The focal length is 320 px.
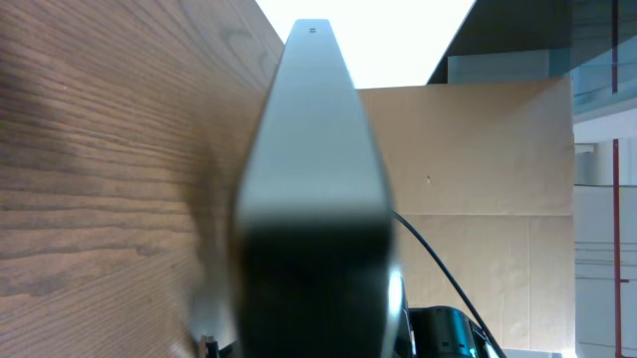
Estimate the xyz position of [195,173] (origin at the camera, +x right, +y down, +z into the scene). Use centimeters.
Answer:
(-13.4, -0.6, 34.4)

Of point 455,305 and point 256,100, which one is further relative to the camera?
point 455,305

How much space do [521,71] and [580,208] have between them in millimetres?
1420

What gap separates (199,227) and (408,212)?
0.830 m

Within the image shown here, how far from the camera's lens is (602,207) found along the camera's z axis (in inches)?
117.44

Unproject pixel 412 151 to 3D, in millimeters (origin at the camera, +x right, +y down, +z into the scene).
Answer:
(299, -92, 1064)

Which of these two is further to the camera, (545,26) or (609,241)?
(609,241)

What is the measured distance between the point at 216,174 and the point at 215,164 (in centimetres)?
1.2

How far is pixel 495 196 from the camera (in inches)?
39.80

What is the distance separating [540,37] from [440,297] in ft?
9.351

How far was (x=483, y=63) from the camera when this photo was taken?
2.954m

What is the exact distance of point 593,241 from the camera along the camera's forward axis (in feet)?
9.855

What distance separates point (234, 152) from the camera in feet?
1.468

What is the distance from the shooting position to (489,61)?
2.948 meters

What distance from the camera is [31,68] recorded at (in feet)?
0.572

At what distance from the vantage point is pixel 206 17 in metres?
0.368

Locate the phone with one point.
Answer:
(314, 149)
